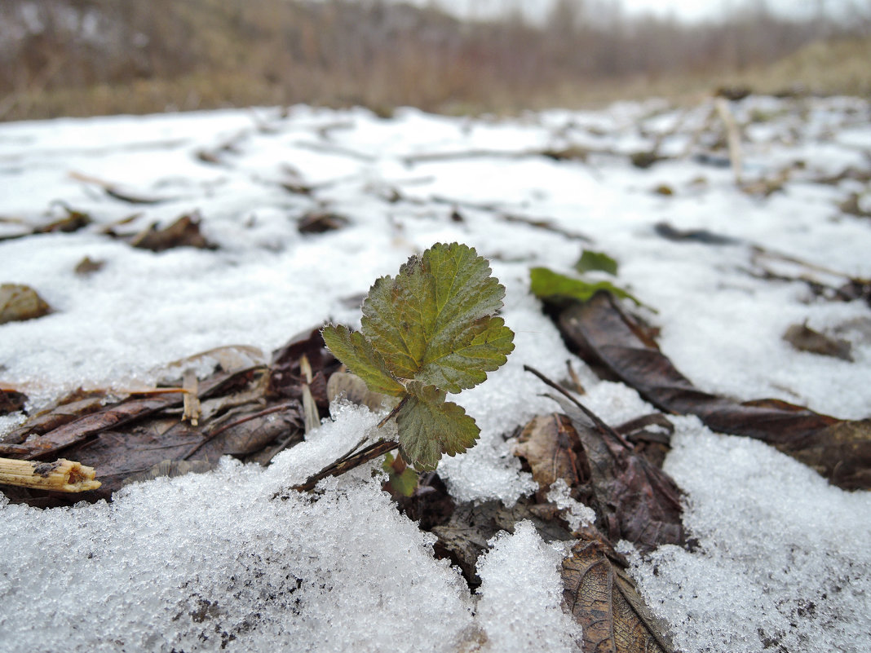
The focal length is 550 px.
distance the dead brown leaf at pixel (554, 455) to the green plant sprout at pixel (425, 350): 48 mm
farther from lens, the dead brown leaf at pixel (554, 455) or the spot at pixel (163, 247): the spot at pixel (163, 247)
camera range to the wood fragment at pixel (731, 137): 512 mm
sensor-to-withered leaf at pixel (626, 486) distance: 144 mm
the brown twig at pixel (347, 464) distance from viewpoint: 132 mm
